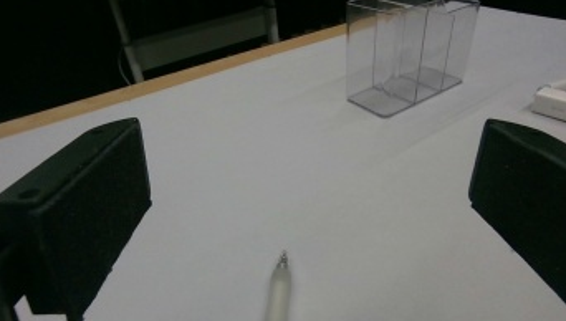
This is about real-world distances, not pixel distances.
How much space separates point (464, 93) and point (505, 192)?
335mm

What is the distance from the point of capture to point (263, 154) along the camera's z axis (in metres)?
0.326

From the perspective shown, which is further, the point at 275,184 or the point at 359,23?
the point at 359,23

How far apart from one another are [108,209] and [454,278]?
0.196m

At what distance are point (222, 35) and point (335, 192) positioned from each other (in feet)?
5.977

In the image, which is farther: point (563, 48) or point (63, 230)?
point (563, 48)

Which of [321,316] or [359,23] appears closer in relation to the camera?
[321,316]

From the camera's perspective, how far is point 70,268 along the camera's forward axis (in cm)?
6.5

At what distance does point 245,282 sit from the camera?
0.219 meters

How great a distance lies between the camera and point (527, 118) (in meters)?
0.332

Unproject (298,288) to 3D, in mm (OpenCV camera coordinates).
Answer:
(9, 75, 212)

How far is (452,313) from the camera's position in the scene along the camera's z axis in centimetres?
19.0

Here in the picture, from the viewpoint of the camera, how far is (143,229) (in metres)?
0.265

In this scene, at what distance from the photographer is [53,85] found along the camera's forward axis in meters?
1.805

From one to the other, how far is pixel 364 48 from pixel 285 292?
24.2 cm

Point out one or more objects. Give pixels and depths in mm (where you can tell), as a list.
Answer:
- clear pen (277, 306)
- organizer (411, 45): 326 mm

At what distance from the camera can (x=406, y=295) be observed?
0.659 feet

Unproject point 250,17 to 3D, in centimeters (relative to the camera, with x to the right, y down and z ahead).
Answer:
(-17.6, -77.9, 193.1)
